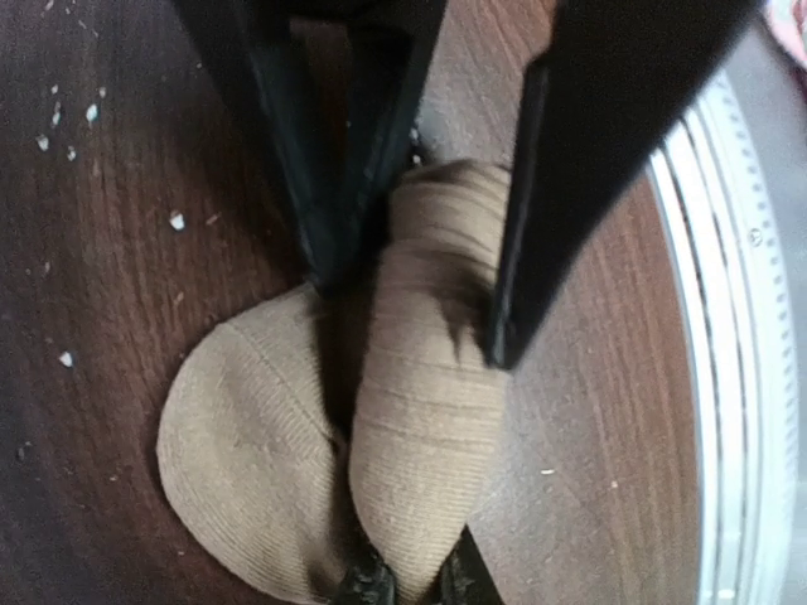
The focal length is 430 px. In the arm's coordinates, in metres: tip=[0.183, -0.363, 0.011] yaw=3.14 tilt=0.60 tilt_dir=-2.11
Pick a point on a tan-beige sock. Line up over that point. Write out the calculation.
Tan-beige sock: pixel (430, 406)
Where the gripper would land: (407, 521)
Error right in the image ≈ -0.006 m (measured parallel to the ground, though from here the point appears right of the landing spot)
Error up in the image ≈ 0.035 m
Image right, in the arm's axes = (cos(yaw), sin(yaw)) = (cos(3.14), sin(3.14)) = (-1.000, 0.002)
Image up, in the arm's axes = (-sin(yaw), cos(yaw)) = (-0.002, -1.000)
Move = error right * image right + error up * image up = -0.006 * (-1.000, 0.002) + 0.035 * (-0.002, -1.000) = (0.006, -0.035) m
Goal = tip + move = (0.183, -0.363) + (0.006, -0.035) = (0.189, -0.398) m
Distance to move = sqrt(0.006^2 + (-0.035)^2) = 0.036 m
Already lined up (within 0.02 m)? 0.036 >= 0.02, so no
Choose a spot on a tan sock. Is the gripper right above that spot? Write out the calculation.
Tan sock: pixel (250, 450)
Where the gripper would land: (407, 521)
Error right in the image ≈ -0.038 m
Error up in the image ≈ 0.023 m
Image right, in the arm's axes = (cos(yaw), sin(yaw)) = (cos(3.14), sin(3.14)) = (-1.000, 0.002)
Image up, in the arm's axes = (-sin(yaw), cos(yaw)) = (-0.002, -1.000)
Move = error right * image right + error up * image up = -0.038 * (-1.000, 0.002) + 0.023 * (-0.002, -1.000) = (0.038, -0.023) m
Goal = tip + move = (0.183, -0.363) + (0.038, -0.023) = (0.221, -0.386) m
Distance to move = sqrt(0.038^2 + (-0.023)^2) = 0.044 m
Lined up (within 0.02 m)? 0.044 >= 0.02, so no
